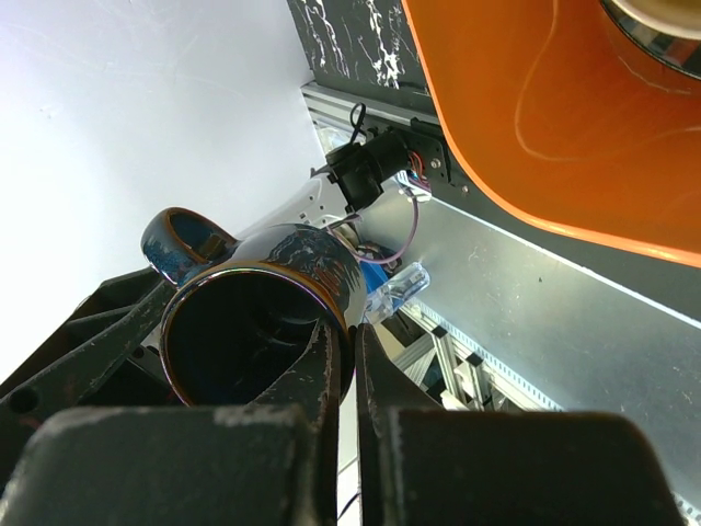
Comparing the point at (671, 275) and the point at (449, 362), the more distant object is the point at (449, 362).
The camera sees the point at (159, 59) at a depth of 27.3 inches.
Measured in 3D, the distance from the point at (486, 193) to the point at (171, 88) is 25.5 inches.
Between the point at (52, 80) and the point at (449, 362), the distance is 35.7 inches.
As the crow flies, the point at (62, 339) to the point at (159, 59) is 26.2 inches.
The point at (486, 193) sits 10.9 inches from the camera.
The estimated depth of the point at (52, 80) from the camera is 24.9 inches.
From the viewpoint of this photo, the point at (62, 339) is 6.9 inches away.
